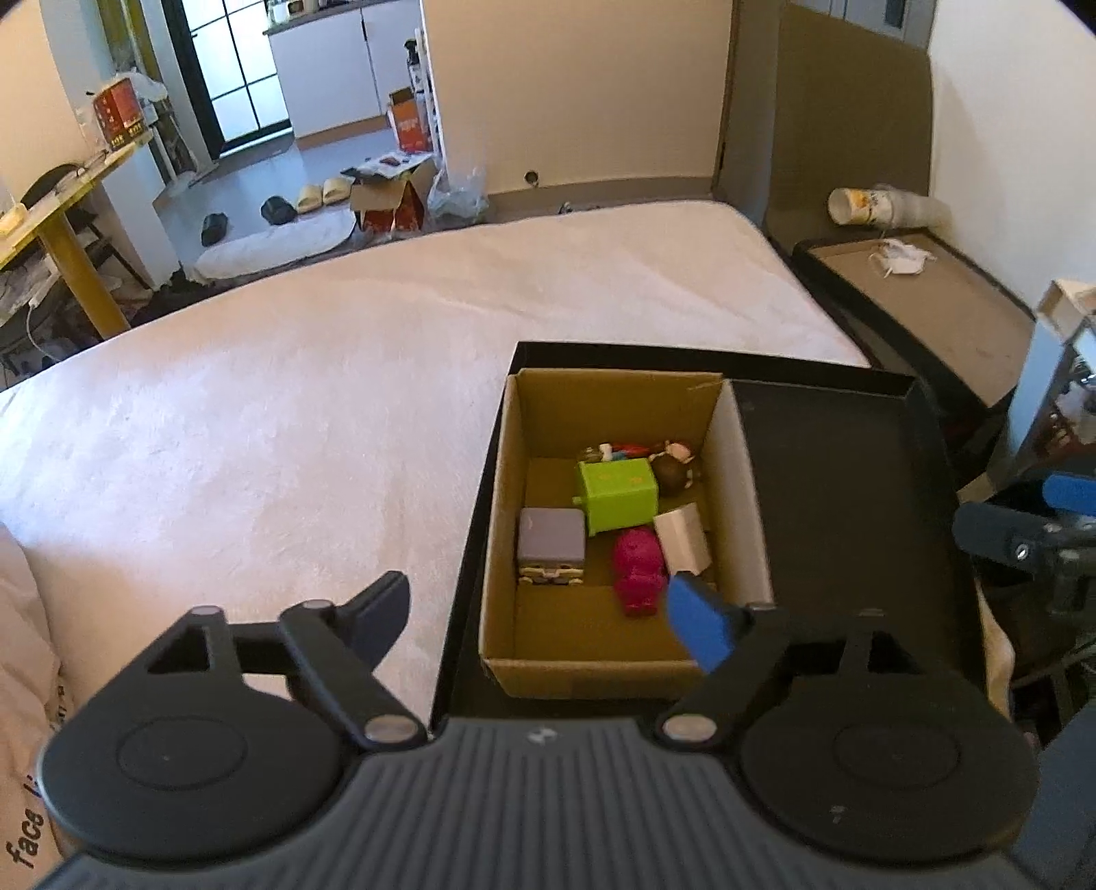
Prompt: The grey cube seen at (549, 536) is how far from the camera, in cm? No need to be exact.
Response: The camera is 33cm from the grey cube seen at (549, 536).

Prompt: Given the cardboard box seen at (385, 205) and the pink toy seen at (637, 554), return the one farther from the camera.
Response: That's the cardboard box.

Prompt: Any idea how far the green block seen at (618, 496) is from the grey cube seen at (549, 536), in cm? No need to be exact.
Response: That's roughly 5cm.

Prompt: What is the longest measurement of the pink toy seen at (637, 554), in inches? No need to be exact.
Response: Somewhere around 2in.

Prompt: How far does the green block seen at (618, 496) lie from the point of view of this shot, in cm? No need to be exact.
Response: Roughly 33cm from the viewpoint.

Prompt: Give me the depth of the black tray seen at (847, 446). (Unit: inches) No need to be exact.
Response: 16in.

